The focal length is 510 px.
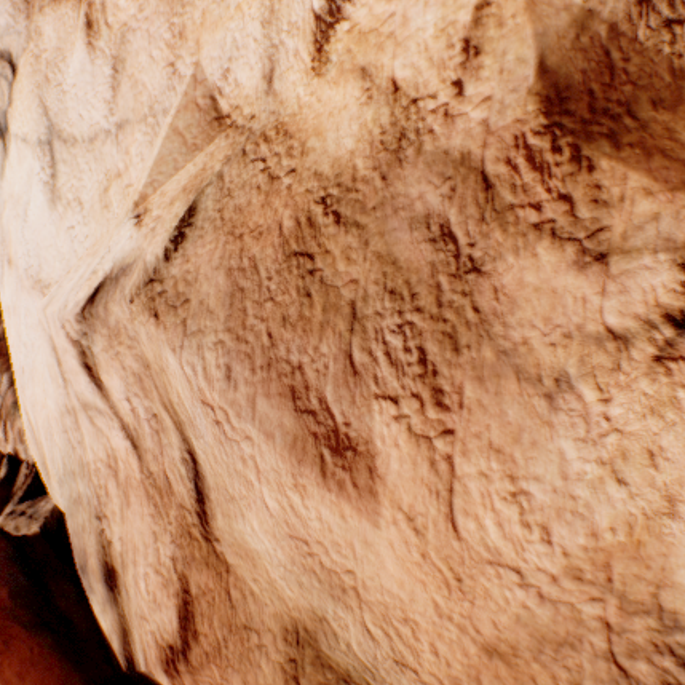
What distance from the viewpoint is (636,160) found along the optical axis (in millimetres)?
2217

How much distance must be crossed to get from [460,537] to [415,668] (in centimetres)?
89

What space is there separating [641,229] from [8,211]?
7.16m

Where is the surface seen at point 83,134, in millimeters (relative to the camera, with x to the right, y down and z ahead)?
(-2625, -2104, 4863)

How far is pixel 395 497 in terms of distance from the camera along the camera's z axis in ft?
8.41

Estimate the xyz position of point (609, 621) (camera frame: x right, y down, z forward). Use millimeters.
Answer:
(1041, 1103, 2185)

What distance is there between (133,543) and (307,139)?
3261 mm

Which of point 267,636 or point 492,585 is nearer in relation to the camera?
point 492,585

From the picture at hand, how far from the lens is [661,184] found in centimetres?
215

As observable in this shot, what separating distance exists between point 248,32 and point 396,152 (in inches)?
67.2

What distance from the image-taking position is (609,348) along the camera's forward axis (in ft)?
6.99

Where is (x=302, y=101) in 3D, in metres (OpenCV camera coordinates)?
(-0.27, -1.55, 3.22)

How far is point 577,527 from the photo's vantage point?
2.12m

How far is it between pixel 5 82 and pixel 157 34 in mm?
3524

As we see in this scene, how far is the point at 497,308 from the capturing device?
2.35 meters

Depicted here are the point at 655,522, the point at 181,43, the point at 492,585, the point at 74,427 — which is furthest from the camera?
the point at 74,427

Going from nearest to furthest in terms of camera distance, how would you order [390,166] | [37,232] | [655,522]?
[655,522], [390,166], [37,232]

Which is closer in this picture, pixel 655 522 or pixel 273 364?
pixel 655 522

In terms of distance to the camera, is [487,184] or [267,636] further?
[267,636]

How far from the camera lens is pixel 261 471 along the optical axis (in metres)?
2.88

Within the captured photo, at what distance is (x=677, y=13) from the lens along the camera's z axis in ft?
7.50

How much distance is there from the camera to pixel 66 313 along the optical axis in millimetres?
3875

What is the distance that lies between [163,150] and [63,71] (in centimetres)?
246
